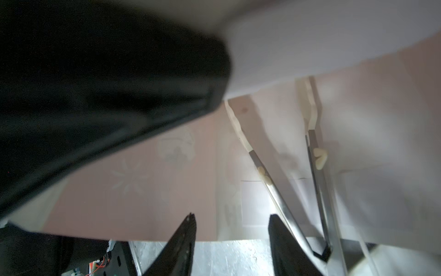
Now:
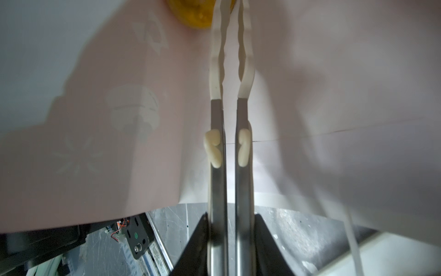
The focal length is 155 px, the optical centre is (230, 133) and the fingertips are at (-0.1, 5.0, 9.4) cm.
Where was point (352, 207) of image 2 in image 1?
[362, 228]
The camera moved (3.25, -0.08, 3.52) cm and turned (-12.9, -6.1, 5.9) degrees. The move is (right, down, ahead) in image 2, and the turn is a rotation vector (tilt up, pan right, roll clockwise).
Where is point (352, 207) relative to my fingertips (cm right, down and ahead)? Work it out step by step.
Match in image 1: (362, 228)
Lens distortion: small, but non-square pixels can throw off triangulation
Depth ≈ 12.9 cm
Right of the camera ≈ 10.1 cm
Down from the camera ≈ 5.8 cm
Offset = (right, down, depth) - fingertips = (10.1, 5.8, 12.9) - (-0.1, 5.0, 9.4) = (10.2, 0.8, 3.5) cm
Between the fingers? no
